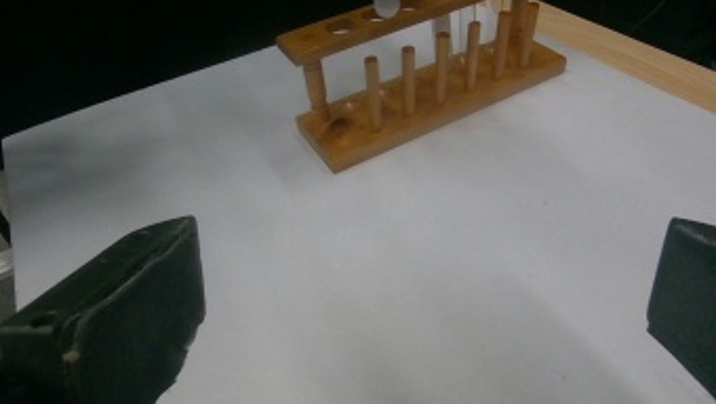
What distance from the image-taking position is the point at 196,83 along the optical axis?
463 millimetres

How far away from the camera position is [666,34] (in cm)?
133.1

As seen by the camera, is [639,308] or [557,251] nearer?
[639,308]

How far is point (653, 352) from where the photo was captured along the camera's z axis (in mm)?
226

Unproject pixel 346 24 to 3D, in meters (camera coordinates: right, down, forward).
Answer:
(-0.008, -0.130, 0.337)

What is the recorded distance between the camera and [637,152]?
329 mm

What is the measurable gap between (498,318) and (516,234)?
0.210 feet

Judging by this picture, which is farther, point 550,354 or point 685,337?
point 550,354

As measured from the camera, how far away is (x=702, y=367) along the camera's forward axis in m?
0.075

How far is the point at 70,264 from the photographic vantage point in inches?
12.28

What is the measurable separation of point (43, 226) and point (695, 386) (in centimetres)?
42.0

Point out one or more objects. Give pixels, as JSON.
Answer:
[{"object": "rack", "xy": [428, 72]}]

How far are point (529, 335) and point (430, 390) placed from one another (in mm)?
62

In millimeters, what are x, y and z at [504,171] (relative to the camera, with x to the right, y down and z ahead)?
(107, -22, 330)

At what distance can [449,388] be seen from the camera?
0.742 feet

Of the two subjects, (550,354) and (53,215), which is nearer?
(550,354)

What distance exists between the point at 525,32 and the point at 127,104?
371 millimetres

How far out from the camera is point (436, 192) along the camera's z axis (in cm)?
32.3
